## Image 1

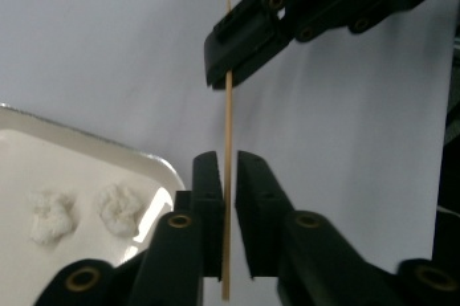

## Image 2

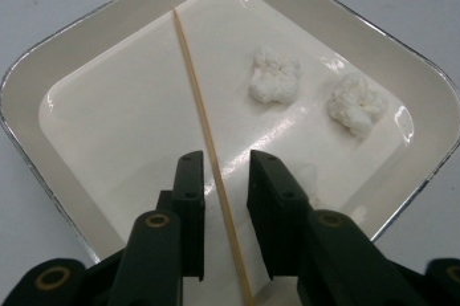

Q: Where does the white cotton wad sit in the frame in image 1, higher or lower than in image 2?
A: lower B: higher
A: A: lower
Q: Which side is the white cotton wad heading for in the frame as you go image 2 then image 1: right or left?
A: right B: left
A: B: left
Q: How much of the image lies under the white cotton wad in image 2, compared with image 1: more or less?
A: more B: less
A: A: more
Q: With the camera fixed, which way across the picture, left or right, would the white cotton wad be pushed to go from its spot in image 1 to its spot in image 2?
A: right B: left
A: A: right
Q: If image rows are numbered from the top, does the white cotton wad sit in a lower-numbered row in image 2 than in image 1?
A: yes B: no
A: A: yes
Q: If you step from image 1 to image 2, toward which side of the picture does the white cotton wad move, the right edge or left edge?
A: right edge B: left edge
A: A: right edge
